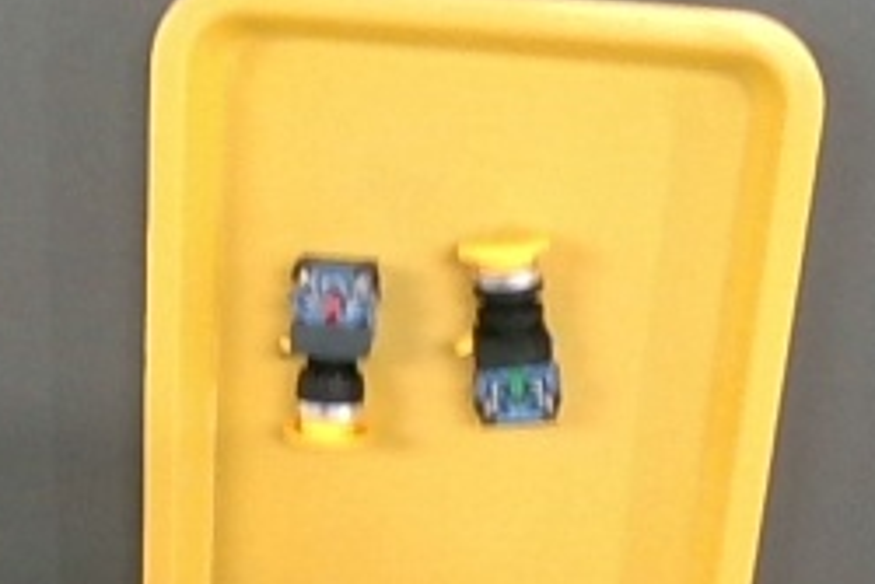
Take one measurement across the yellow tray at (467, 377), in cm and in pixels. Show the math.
Actual size ≈ 26.4 cm
Edges: (147, 352), (775, 402)
Size in pixels = √((775 - 147)² + (402 - 352)²) = 630 px
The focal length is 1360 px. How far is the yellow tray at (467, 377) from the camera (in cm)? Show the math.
Depth = focal length × actual size / size in pixels = 1360 × 26.4 / 630 = 57.0 cm
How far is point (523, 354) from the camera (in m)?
0.556
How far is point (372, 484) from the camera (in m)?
0.612
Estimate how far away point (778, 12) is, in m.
0.545
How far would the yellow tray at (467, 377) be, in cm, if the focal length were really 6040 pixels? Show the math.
Depth = focal length × actual size / size in pixels = 6040 × 26.4 / 630 = 253.1 cm
